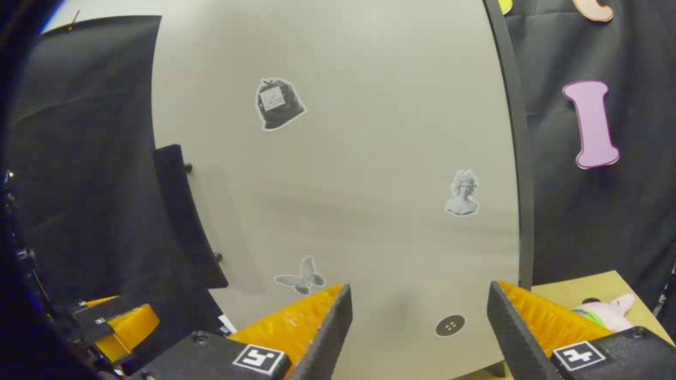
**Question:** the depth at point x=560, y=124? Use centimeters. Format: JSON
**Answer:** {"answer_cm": 60.1}

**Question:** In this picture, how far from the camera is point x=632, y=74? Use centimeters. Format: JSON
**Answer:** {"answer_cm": 41.7}

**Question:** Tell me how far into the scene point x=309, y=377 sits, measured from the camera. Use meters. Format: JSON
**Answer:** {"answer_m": 0.077}

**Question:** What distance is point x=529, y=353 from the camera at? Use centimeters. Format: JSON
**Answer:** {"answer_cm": 6.6}

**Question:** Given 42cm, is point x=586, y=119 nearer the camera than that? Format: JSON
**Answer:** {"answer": false}

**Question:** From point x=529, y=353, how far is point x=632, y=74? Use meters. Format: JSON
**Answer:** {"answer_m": 1.016}

